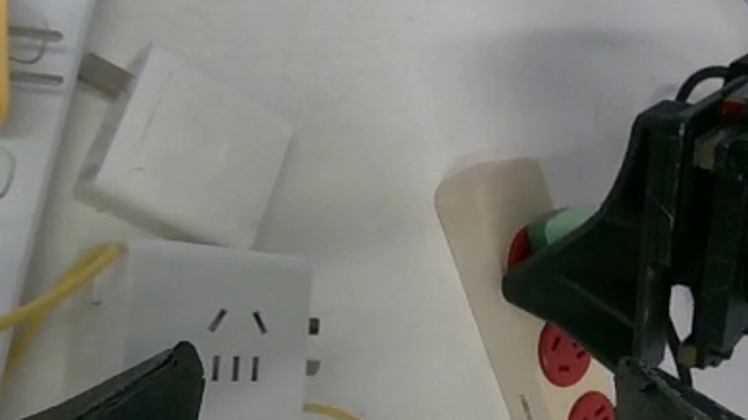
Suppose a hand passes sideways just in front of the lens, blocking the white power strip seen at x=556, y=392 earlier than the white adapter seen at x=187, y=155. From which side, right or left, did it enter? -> right
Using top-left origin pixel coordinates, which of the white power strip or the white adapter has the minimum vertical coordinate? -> the white adapter
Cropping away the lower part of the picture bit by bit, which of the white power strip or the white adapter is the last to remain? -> the white adapter
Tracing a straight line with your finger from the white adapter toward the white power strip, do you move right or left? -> right
